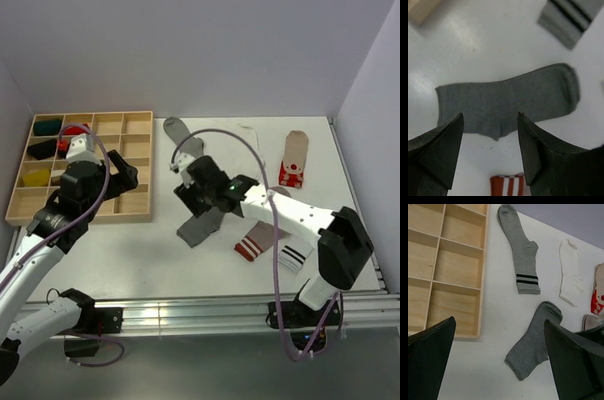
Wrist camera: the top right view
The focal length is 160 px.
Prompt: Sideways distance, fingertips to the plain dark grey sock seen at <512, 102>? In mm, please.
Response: right: 34 millimeters

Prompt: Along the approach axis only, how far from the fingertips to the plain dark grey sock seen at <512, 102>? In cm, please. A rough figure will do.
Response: 9 centimeters

